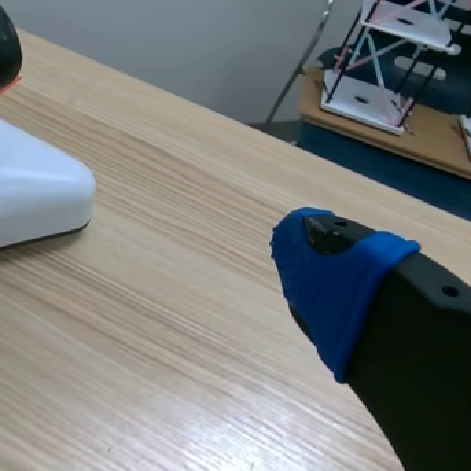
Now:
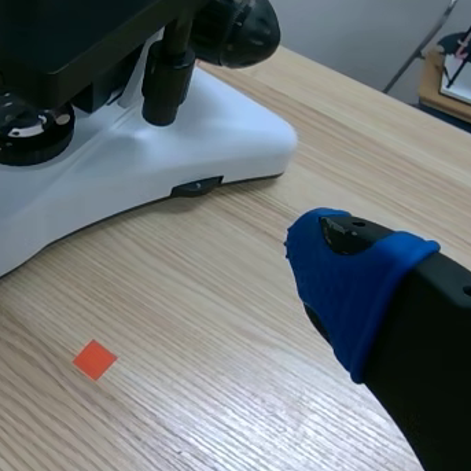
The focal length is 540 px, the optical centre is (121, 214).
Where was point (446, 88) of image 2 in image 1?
[326, 104]
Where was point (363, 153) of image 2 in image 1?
[195, 190]
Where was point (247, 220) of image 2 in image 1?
[36, 293]
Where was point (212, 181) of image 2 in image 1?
out of view
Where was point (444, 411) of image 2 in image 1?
on the gripper
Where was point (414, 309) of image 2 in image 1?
on the gripper
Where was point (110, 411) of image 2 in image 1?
out of view
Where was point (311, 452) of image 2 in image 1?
out of view
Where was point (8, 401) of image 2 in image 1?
out of view
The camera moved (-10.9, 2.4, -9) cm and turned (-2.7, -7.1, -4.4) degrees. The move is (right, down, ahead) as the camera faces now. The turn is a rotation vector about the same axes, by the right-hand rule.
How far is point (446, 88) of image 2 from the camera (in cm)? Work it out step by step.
Match in image 1: (326, 104)
Lens distortion: too large to triangulate
Depth ≈ 103.4 cm
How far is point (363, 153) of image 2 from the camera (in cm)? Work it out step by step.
Match in image 1: (195, 190)
Lens distortion: small
Without the rotation = (195, 190) rotated by (2.7, 7.1, 4.4) degrees = (268, 172)
Parallax in x = 268 − 363 = -95 px
Pixels from centre = 268 − 121 = 147 px
Depth = (focal length × move right − pixels from centre × move ahead) / parallax = (540 × (-10.9) − 147 × (-9)) / (-95) = (-5886 − (-1323)) / (-95) = -4563 / (-95) = 48.0 cm
